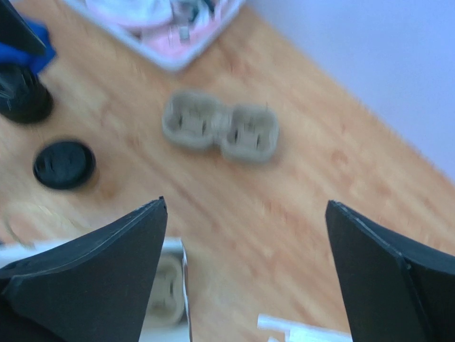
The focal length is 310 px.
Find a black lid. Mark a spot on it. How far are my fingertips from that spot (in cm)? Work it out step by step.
Where the fingertips would meet: pixel (246, 205), depth ~ 14.9 cm
Black lid: pixel (64, 163), depth ~ 46.3 cm
Ahead = object depth - fingertip depth = 46.3 - 14.9 = 31.4 cm
Right of the fingertips ~ -27.8 cm
Down from the fingertips ~ -2.7 cm
Total distance = sqrt(ahead**2 + right**2 + down**2) = sqrt(31.4**2 + (-27.8)**2 + (-2.7)**2) = 42.0 cm
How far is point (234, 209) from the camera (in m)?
0.59
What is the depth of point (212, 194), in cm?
59.5
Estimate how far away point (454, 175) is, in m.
0.69
